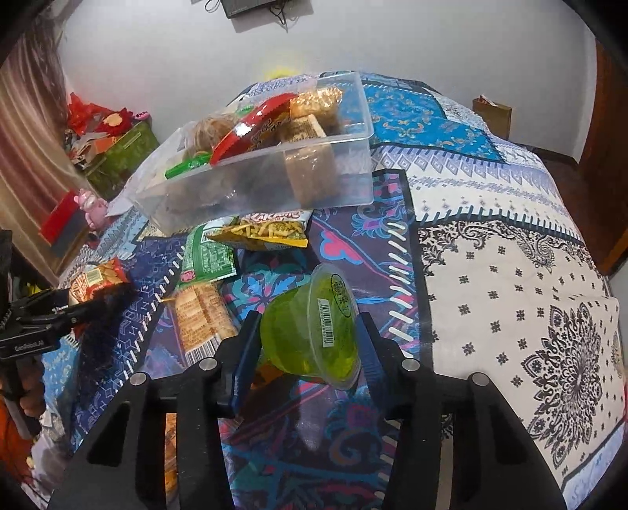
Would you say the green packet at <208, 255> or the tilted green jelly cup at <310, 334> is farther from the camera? Of the green packet at <208, 255> and the tilted green jelly cup at <310, 334>, the more distant from the viewpoint is the green packet.
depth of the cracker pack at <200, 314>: Along the camera's viewing axis, the cracker pack at <200, 314> is 136 millimetres out.
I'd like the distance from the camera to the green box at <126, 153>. The depth at the green box at <126, 153> is 1103 millimetres.
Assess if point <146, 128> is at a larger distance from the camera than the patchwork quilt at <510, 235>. Yes
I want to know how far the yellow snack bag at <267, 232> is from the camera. The yellow snack bag at <267, 232> appears at a camera distance of 152 millimetres.
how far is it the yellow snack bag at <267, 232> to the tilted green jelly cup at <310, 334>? The distance of the yellow snack bag at <267, 232> from the tilted green jelly cup at <310, 334> is about 78 millimetres.
